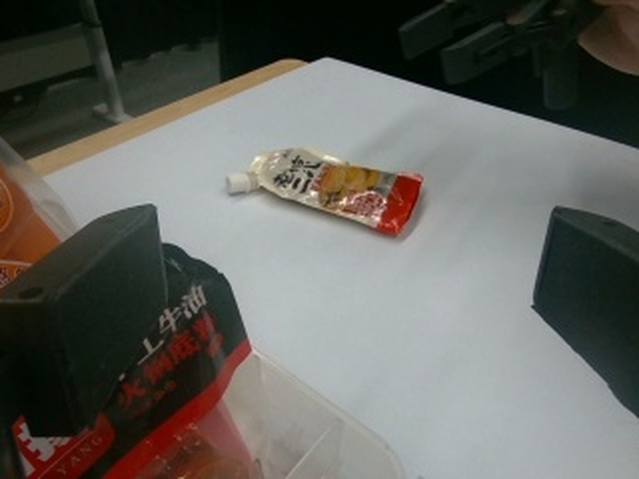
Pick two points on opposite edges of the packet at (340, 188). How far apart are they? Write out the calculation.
Physical size ≈ 16.1 cm
Endpoints: (250, 166), (413, 206)
Size in pixels = √((413 - 250)² + (206 - 166)²) = 168 px
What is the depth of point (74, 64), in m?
1.647
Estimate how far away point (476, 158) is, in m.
0.475
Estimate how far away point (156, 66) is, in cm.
230.2
